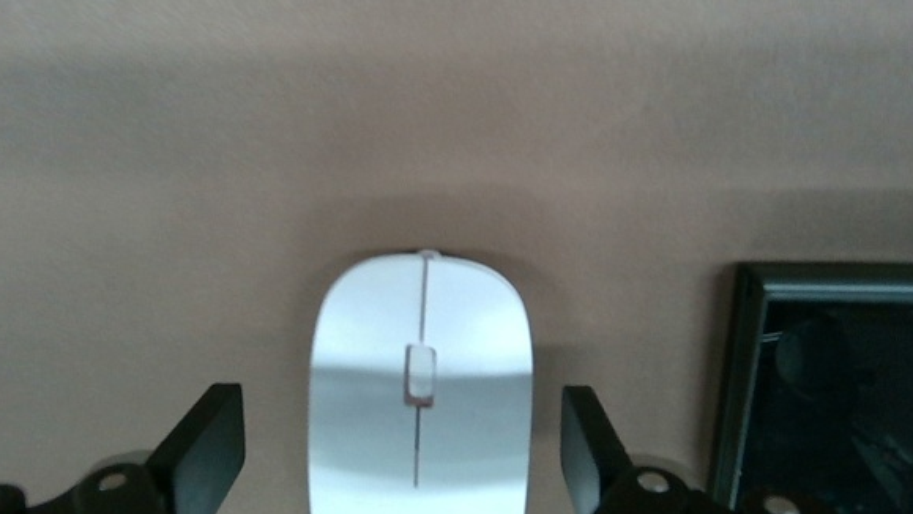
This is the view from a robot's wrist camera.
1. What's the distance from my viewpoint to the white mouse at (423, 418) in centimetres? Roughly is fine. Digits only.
15
